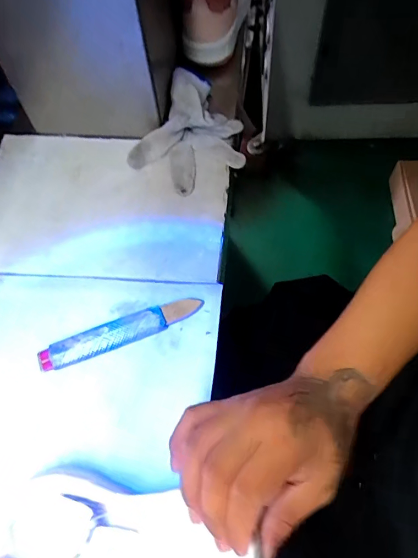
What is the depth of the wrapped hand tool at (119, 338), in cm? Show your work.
Opposite edges: (39, 363), (203, 301)
True span across the line of sight ≈ 17.3 cm
Apparent span = √((203 - 39)² + (363 - 301)²) = 175 px
Focal length ≈ 430 px
Depth = focal length × true span / apparent span = 430 × 17.3 / 175 = 42.5 cm
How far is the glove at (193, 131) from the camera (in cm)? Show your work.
Opposite edges: (188, 70), (134, 169)
True span across the line of sight ≈ 13.7 cm
Apparent span = √((188 - 134)² + (169 - 70)²) = 113 px
Depth = focal length × true span / apparent span = 430 × 13.7 / 113 = 52.1 cm
